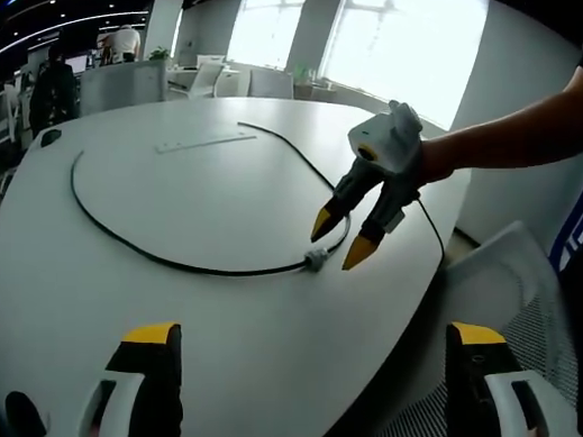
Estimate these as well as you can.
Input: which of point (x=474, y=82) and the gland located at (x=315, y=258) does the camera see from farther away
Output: Point (x=474, y=82)
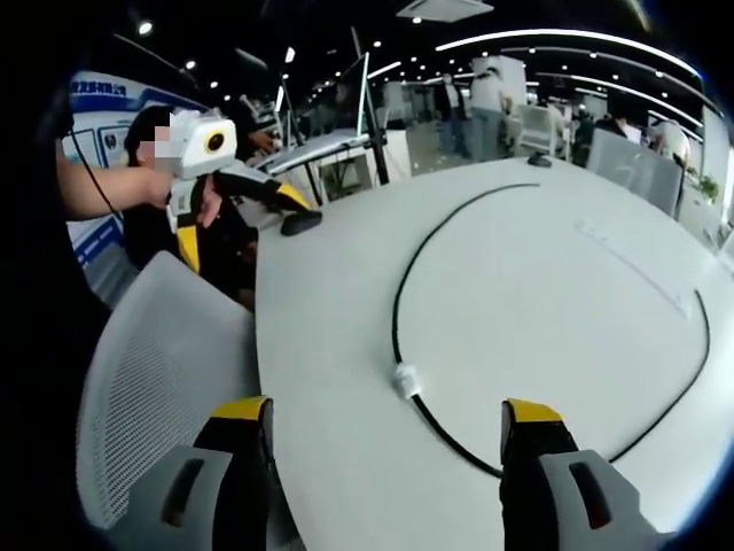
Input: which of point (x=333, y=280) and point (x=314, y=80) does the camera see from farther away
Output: Point (x=314, y=80)
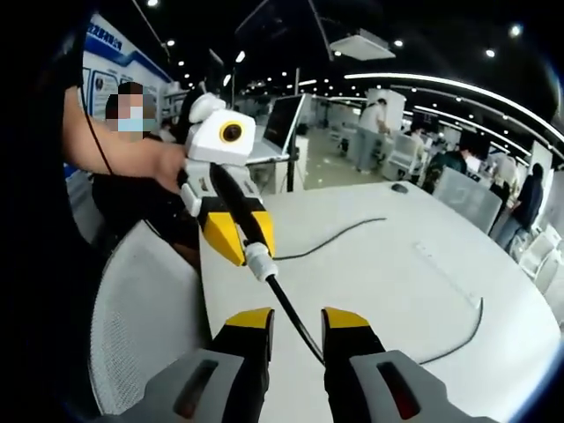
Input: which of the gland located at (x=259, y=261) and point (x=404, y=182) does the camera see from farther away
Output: Point (x=404, y=182)
